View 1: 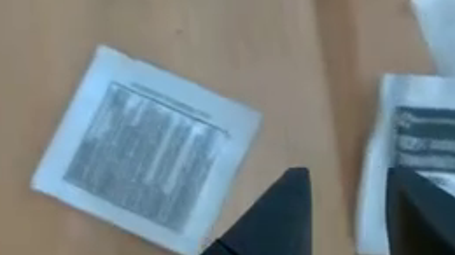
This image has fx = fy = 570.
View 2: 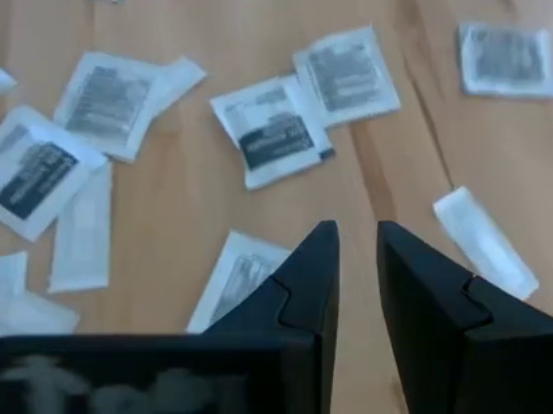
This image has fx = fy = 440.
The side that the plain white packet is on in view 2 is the right.
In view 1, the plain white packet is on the left.
